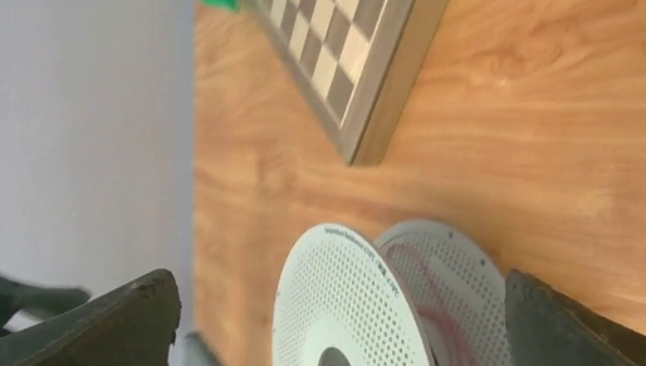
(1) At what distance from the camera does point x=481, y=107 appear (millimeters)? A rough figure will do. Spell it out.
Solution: Two hundred ninety-seven millimetres
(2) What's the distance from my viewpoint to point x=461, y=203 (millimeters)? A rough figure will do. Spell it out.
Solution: Three hundred ten millimetres
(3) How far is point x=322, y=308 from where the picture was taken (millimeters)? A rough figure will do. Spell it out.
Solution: Three hundred twenty-one millimetres
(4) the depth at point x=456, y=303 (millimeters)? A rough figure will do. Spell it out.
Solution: Three hundred eleven millimetres
